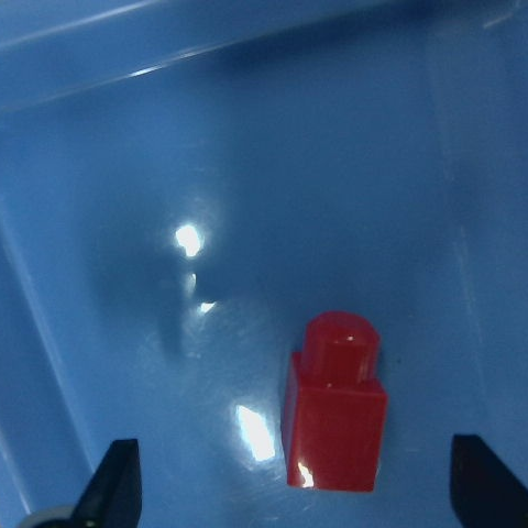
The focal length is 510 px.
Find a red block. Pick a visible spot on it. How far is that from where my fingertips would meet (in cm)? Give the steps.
Where the fingertips would meet: pixel (292, 449), depth ≈ 16.0 cm
Red block: pixel (336, 398), depth ≈ 17.5 cm
Ahead = object depth - fingertip depth = 17.5 - 16.0 = 1.5 cm
Right of the fingertips ≈ 1.6 cm
Down from the fingertips ≈ -1.2 cm
Total distance = √(ahead² + right² + down²) = √(1.5² + 1.6² + (-1.2)²) = 2.5 cm
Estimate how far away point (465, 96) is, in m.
0.182
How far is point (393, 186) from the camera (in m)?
0.189
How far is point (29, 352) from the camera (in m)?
0.191
